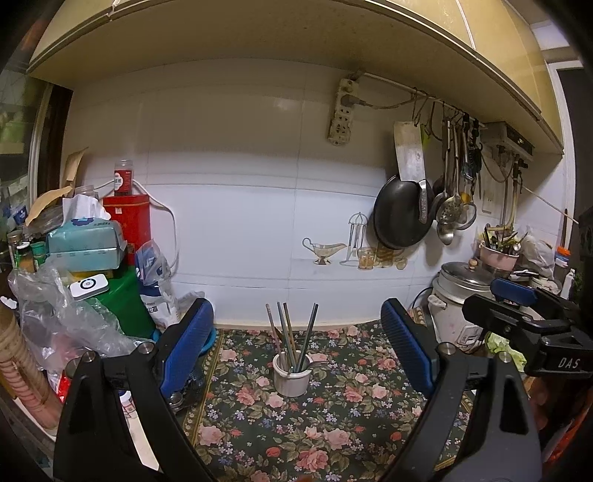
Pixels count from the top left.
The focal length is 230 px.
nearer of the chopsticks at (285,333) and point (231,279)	The chopsticks at (285,333)
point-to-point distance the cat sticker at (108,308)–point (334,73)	Not visible
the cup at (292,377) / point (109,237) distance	20.1 in
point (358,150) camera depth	24.0 in
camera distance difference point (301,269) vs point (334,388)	7.2 in
